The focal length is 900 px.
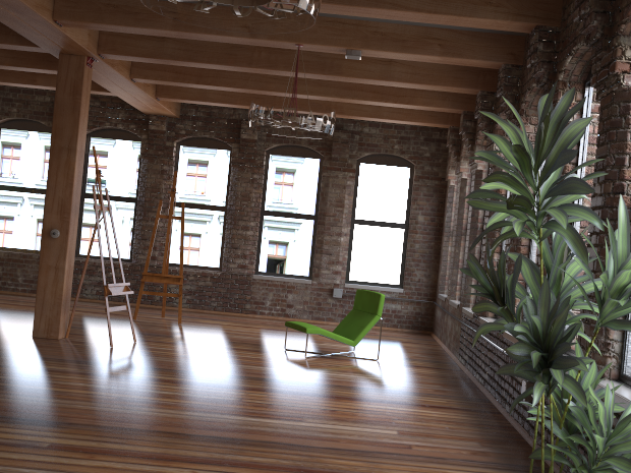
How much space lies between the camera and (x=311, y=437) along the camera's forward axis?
6103 mm

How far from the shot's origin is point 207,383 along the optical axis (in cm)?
788

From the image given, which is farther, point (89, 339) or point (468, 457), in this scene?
point (89, 339)

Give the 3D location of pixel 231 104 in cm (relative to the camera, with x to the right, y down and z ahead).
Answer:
(-118, -186, 1275)

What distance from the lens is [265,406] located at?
7.09 metres

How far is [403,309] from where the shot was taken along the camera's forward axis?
14546mm

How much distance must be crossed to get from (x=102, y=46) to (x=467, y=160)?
5.25 meters

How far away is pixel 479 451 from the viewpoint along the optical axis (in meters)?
6.14

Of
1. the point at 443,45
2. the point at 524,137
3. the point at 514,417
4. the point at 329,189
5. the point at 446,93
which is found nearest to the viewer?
the point at 524,137

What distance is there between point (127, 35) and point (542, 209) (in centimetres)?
703

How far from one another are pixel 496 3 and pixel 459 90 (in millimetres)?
3044

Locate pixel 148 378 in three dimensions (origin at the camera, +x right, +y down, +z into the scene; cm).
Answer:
(-145, 124, 788)

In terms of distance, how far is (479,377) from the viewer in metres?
9.22

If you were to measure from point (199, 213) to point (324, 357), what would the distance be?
5.19 meters

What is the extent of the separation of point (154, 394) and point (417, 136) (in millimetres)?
8388

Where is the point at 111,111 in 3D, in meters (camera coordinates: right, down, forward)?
(-3.28, -2.01, 14.69)

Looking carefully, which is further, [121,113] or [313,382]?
[121,113]

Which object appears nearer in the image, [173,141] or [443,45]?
[443,45]

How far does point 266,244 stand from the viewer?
48.5ft

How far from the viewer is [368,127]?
14.5m

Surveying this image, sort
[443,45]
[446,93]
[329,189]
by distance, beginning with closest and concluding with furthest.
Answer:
[443,45], [446,93], [329,189]

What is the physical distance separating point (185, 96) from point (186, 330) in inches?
131

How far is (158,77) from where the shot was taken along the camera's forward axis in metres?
11.3
